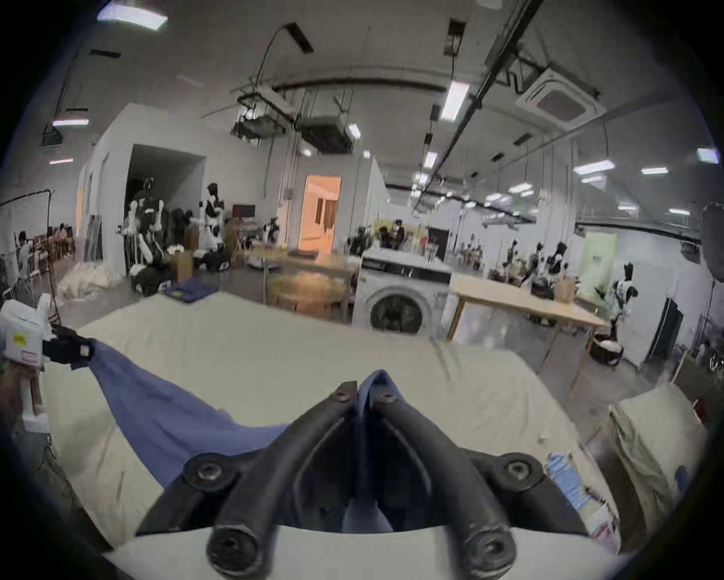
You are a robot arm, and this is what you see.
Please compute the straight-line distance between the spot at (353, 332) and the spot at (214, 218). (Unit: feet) Around 12.0 ft.
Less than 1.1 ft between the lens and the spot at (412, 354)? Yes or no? No.
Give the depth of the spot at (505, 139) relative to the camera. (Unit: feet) Around 17.1 ft.
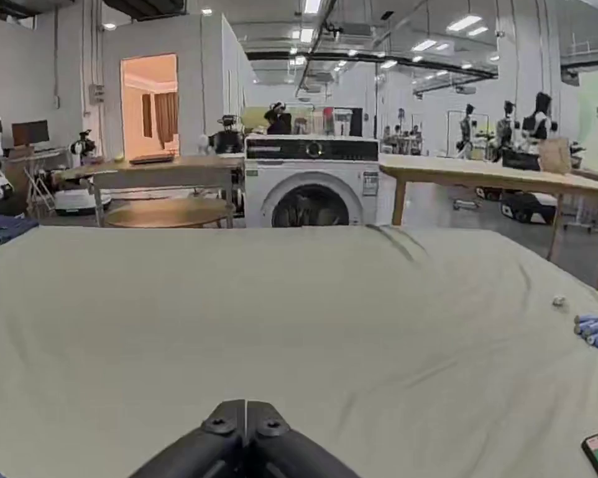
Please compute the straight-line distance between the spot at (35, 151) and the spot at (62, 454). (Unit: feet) Around 18.2 ft.
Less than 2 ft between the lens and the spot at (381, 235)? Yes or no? No.
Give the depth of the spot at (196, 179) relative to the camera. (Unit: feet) Around 5.3 ft.
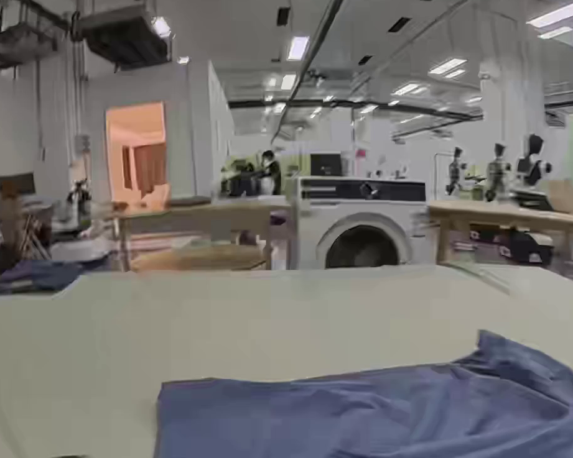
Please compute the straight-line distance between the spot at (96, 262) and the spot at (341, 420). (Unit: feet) Around 12.7 ft.
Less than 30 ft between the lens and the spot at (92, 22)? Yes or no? Yes.
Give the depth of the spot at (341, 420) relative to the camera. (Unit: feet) Around 1.2 ft.
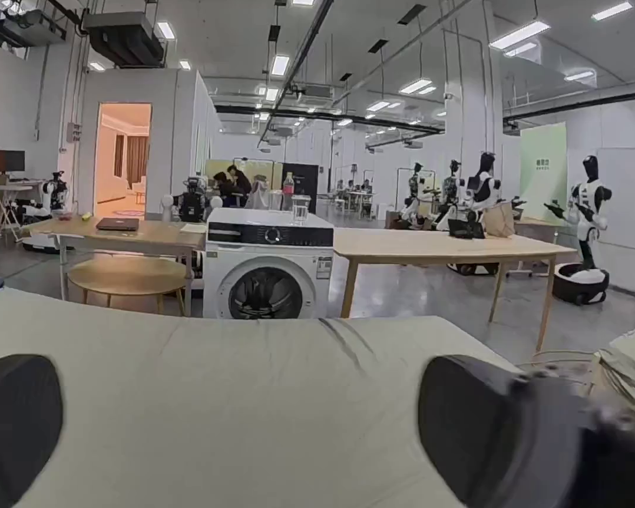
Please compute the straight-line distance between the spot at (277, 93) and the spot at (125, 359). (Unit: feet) Around 27.3 ft.
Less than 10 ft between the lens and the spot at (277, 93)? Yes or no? No.
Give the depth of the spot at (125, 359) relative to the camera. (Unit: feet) Around 2.4 ft.
